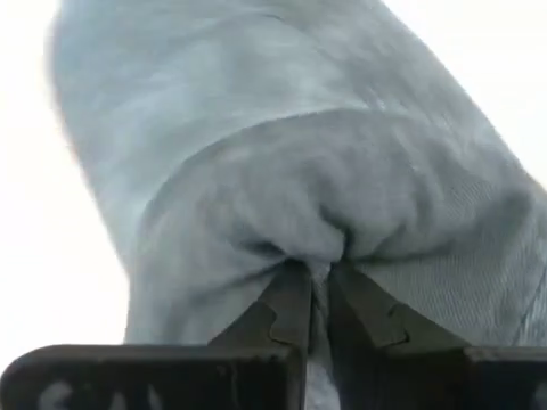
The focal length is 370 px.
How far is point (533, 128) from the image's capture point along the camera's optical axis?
140 mm

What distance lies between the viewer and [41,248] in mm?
179

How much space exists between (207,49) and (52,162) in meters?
0.094

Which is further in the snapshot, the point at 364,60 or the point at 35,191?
the point at 35,191

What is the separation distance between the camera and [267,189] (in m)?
0.127

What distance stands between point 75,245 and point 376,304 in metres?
0.153

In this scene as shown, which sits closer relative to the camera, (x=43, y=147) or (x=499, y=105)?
(x=499, y=105)

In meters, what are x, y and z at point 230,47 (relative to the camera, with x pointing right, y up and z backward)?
(-0.016, 0.058, -0.137)

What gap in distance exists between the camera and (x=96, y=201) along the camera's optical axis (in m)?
0.171

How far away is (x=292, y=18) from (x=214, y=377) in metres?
0.131

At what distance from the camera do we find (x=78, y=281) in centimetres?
17.6

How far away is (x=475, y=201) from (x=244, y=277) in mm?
88

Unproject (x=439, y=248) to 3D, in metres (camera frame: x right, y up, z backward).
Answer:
(0.061, -0.016, -0.134)

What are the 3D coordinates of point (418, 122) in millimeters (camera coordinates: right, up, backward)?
(53, 30, -132)

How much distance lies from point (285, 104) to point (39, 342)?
0.167m

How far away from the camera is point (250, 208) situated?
0.126 meters

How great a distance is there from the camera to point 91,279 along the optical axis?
174mm

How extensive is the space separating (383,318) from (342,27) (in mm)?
108

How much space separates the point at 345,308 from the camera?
7.6 centimetres

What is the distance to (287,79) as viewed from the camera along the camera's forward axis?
13.3 cm
